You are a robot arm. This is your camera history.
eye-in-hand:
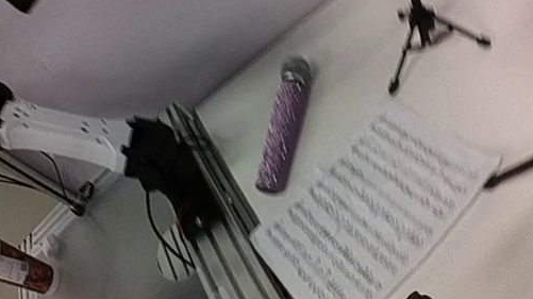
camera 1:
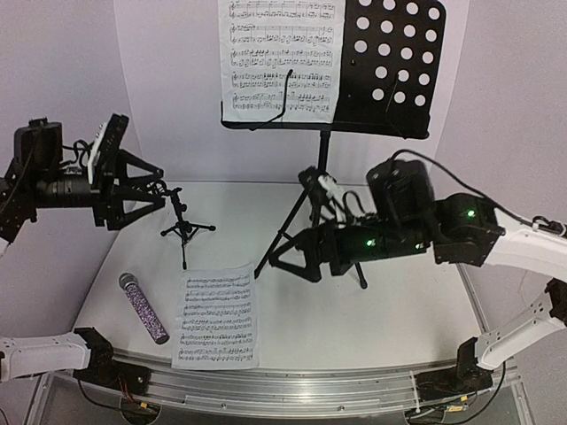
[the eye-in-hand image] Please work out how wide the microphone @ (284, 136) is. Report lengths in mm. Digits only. 50
